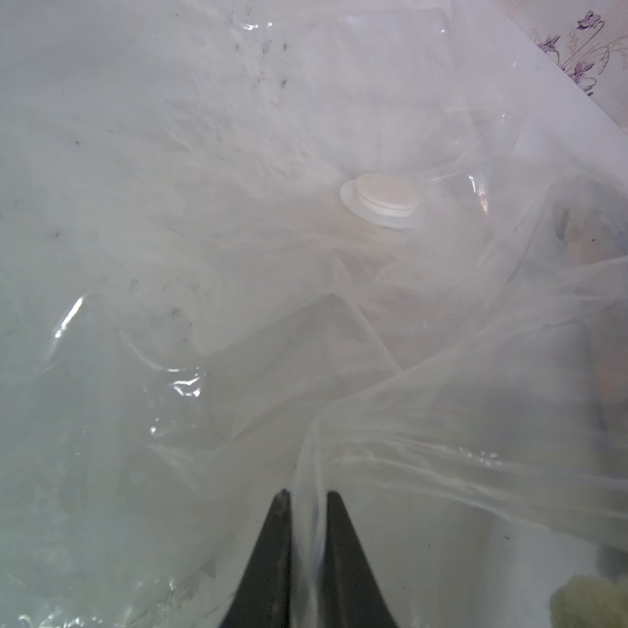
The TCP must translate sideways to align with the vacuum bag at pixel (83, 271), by 3.7 in left.
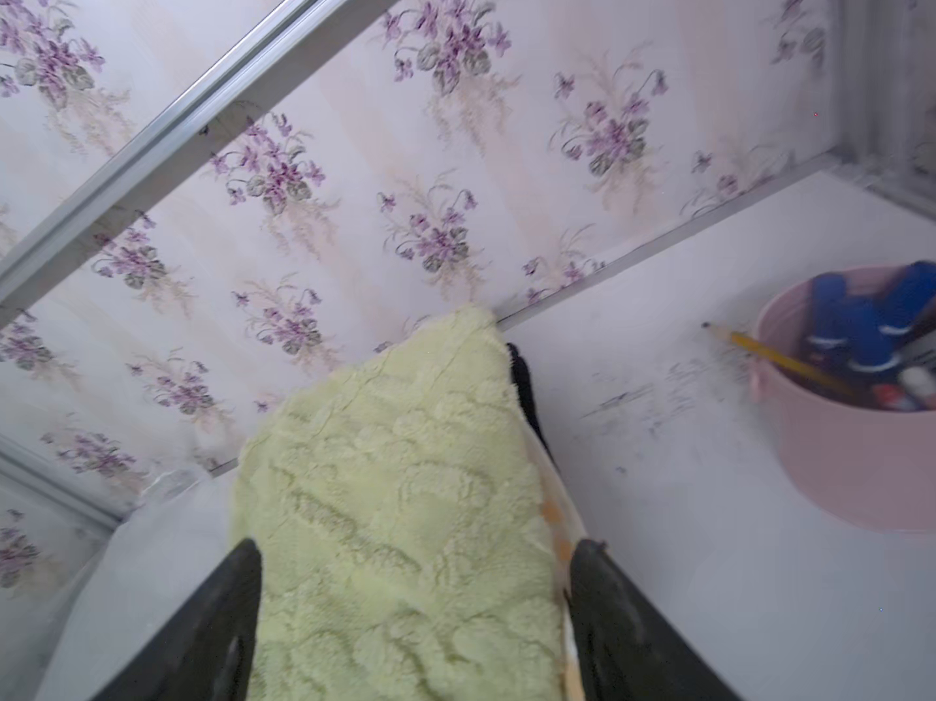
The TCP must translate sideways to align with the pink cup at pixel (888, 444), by 9.1 in right.
